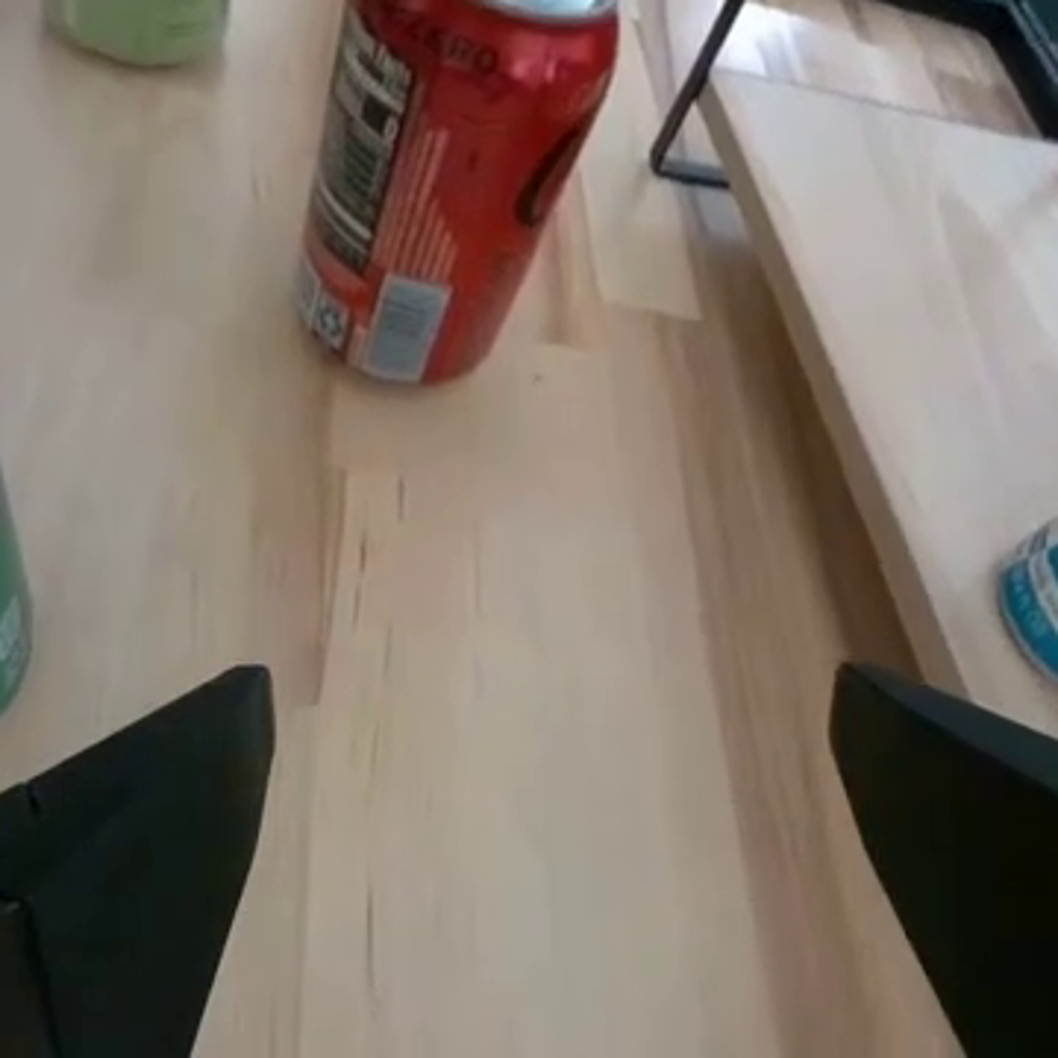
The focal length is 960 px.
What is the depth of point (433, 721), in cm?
23.9
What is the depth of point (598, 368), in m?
0.324
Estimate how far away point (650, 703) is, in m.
0.260
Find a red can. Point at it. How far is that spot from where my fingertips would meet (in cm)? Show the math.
Where the fingertips would meet: at (570, 698), depth: about 10.9 cm
Red can: at (471, 77), depth: about 20.5 cm
Forward = object depth - fingertip depth = 20.5 - 10.9 = 9.6 cm
Right of the fingertips: about -1.2 cm
Down from the fingertips: about -11.7 cm
Straight-line distance = sqrt(forward^2 + right^2 + down^2) = sqrt(9.6^2 + (-1.2)^2 + (-11.7)^2) = 15.2 cm
